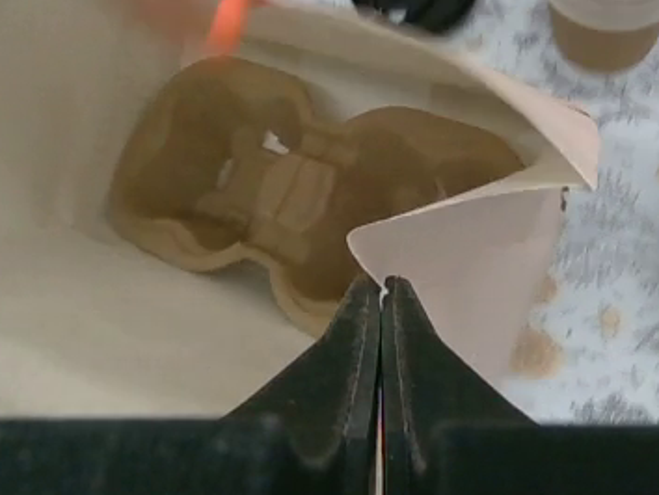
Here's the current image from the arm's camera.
Question: Depth estimate for point x=222, y=82, please. In centimetres, please.
Answer: 28.0 cm

Question: In this picture, how far from the camera is point x=632, y=261? In centimetres, please.
Answer: 42.7 cm

Question: Depth-wise, which is further back, point x=564, y=0 or point x=654, y=101?
Answer: point x=654, y=101

